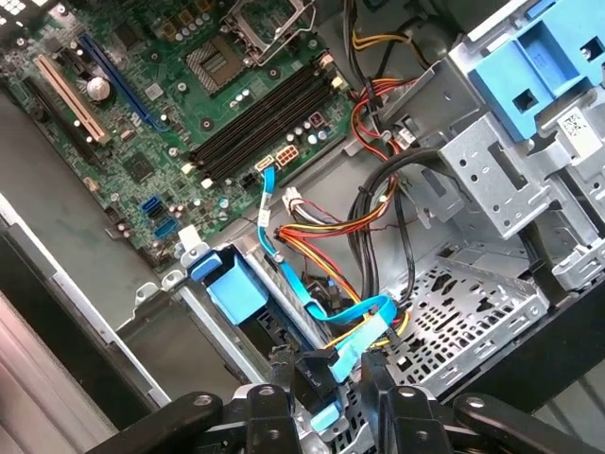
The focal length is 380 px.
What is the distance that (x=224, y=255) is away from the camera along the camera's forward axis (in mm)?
207

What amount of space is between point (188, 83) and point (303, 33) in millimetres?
113

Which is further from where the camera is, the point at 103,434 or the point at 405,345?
the point at 103,434

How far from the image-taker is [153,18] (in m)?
0.329

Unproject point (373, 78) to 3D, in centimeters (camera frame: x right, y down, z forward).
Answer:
(6.7, -14.3, 34.7)

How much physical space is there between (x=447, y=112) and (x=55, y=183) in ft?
0.986

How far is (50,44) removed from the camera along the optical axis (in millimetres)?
326

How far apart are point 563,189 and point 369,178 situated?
0.430 ft

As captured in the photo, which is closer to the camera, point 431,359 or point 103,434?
point 431,359

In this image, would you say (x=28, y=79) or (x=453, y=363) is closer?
(x=453, y=363)

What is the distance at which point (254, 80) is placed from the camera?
33.5 cm

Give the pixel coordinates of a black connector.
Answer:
(317,374)

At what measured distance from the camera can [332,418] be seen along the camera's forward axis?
7.89 inches

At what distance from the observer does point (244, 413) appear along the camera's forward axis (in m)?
0.101

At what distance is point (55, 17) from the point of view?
0.327m

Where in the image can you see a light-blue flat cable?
[371,333]

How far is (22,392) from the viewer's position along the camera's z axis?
1.185 ft

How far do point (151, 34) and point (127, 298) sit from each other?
9.07 inches

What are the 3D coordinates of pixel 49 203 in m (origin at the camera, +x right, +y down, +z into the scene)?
(-0.187, -0.020, 0.273)
